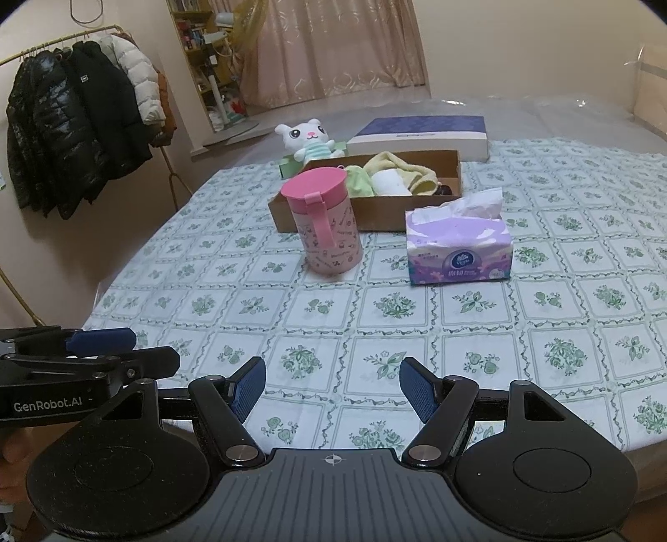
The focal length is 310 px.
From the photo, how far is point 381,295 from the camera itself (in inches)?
15.76

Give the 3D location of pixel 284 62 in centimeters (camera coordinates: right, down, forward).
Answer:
(-36.5, -169.2, 187.2)

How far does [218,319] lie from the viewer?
440 mm

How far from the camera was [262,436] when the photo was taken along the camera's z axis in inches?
11.51

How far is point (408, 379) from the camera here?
0.133 metres

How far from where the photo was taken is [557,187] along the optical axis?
0.484m

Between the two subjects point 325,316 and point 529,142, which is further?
point 529,142

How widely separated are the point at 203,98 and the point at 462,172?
1.922 m

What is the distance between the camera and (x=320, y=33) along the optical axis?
166.1cm

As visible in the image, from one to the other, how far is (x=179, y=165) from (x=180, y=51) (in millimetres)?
823

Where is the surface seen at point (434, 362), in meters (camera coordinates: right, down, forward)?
(0.106, 0.079, 0.309)

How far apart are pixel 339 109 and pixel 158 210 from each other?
118.8 cm

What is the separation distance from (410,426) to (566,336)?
20.2 cm

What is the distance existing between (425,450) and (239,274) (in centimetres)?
48.6

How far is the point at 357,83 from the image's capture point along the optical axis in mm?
1907

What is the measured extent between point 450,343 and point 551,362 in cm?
11.8

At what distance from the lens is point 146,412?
0.070 m

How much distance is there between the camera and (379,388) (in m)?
0.306

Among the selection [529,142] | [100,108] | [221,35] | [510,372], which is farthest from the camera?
[221,35]

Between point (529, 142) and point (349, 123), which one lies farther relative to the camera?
point (349, 123)

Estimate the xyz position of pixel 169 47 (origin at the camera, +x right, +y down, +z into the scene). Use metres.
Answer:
(-1.039, -1.522, 1.318)

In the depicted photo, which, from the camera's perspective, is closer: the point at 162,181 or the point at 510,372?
the point at 510,372

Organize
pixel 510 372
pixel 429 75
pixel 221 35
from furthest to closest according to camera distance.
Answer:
pixel 221 35 → pixel 429 75 → pixel 510 372
